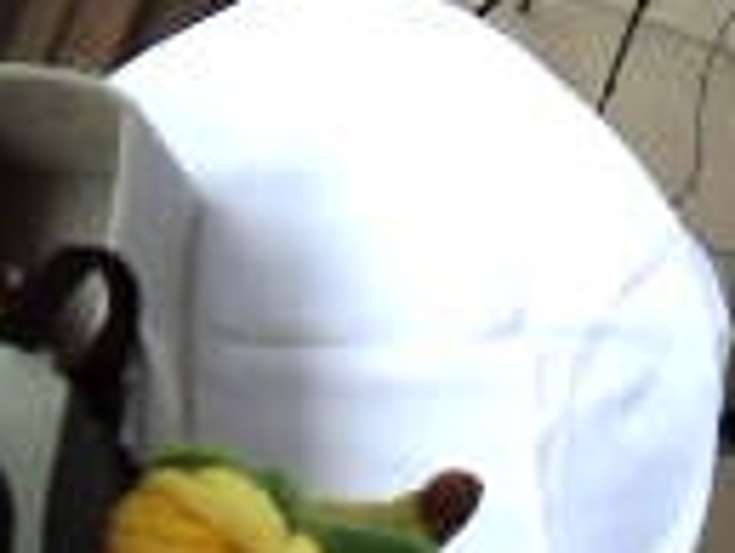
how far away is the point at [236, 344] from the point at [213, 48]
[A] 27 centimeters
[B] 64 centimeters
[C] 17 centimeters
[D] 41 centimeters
[A] 27 centimeters
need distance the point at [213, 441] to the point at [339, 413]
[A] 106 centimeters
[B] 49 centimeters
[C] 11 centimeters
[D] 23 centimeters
[C] 11 centimeters
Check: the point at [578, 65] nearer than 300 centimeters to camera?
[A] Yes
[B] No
[A] Yes
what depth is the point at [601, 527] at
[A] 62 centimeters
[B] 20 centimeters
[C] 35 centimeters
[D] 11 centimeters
[C] 35 centimeters
